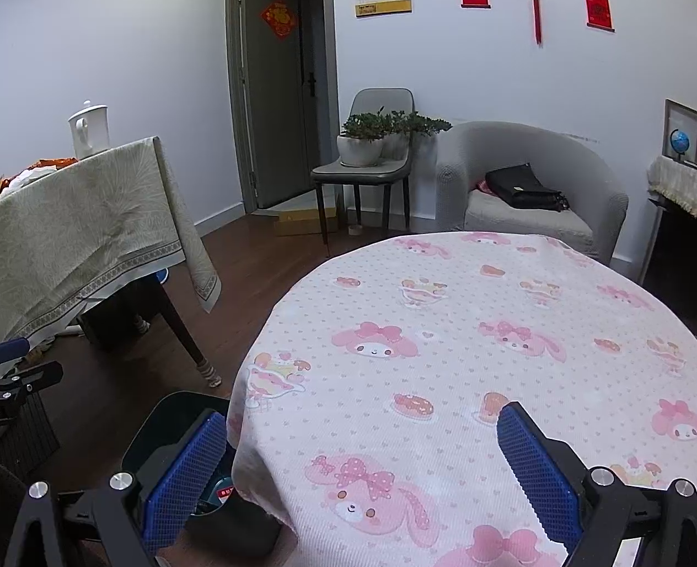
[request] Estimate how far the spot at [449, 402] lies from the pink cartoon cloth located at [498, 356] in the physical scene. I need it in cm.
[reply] Around 6.8 cm.
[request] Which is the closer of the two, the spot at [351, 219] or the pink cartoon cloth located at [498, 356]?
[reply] The pink cartoon cloth located at [498, 356].
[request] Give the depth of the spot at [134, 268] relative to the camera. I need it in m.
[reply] Around 0.621 m.
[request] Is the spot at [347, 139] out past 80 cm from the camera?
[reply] Yes.
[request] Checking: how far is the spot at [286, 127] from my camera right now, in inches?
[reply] Around 101.9 in.
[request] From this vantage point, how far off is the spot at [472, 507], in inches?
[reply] Around 5.8 in.
